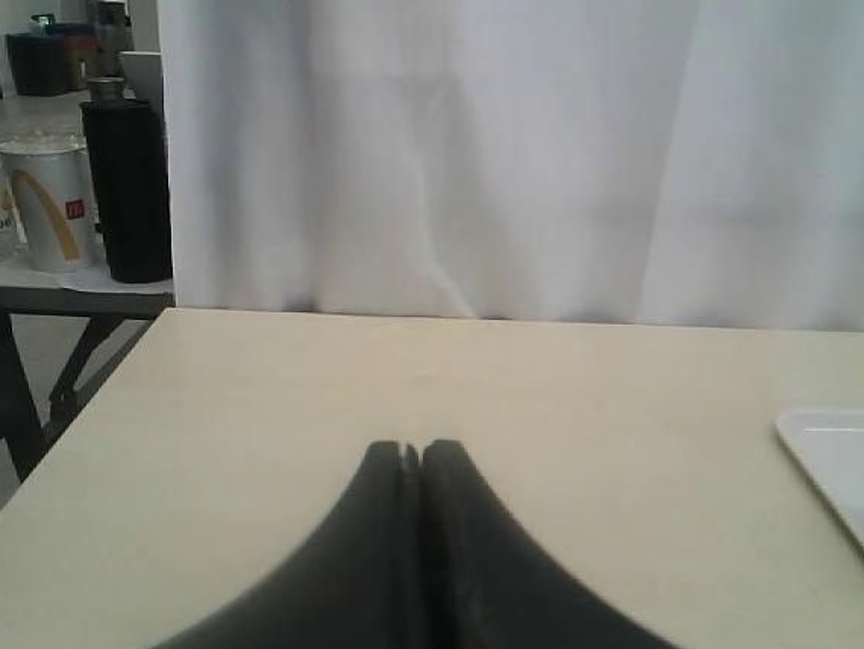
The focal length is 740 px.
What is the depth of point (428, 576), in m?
0.100
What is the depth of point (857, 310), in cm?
68.4
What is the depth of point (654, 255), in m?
0.656
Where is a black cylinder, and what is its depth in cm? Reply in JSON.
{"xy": [122, 128], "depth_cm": 70.6}
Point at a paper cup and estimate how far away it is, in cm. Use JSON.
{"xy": [44, 175], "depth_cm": 73.7}
